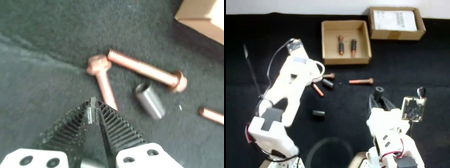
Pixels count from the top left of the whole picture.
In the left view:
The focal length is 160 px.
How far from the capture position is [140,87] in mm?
137

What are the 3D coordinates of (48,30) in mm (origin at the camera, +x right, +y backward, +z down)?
(-44, -116, -37)

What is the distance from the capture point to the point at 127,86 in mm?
136

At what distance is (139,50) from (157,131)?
0.082 meters

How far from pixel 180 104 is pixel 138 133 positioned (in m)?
0.074

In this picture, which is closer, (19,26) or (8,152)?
(19,26)

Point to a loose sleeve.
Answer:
(150, 100)

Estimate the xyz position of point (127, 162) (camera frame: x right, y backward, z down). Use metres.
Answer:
(0.009, -0.072, 0.036)

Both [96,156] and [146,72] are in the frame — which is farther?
[96,156]

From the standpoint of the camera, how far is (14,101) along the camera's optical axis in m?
0.131

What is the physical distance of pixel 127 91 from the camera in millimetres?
138

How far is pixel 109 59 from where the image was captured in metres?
0.122

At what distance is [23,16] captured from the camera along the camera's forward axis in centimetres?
11.2

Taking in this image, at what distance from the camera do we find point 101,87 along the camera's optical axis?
0.126m

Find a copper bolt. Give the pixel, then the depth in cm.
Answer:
(102, 79), 12.3 cm

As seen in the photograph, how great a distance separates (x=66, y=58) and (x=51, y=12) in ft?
0.113

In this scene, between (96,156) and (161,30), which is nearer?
(161,30)

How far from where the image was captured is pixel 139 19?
11.9 cm

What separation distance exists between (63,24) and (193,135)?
15.8 cm
